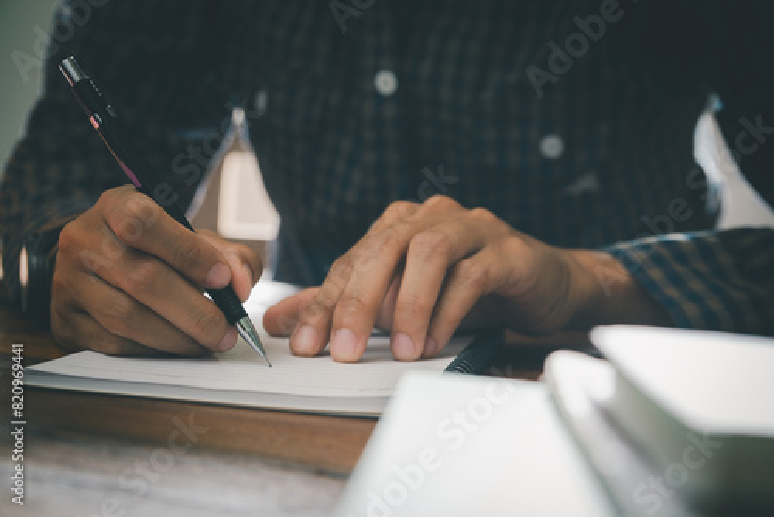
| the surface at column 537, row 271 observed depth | 33.2 centimetres. |
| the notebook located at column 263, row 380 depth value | 23.7 centimetres. |
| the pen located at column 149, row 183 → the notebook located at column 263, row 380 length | 10.3 centimetres. |
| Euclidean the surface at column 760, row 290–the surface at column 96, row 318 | 32.6 centimetres. |
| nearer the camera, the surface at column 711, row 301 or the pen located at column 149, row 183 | The pen located at column 149, row 183. |
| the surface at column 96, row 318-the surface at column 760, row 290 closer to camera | The surface at column 96, row 318. |
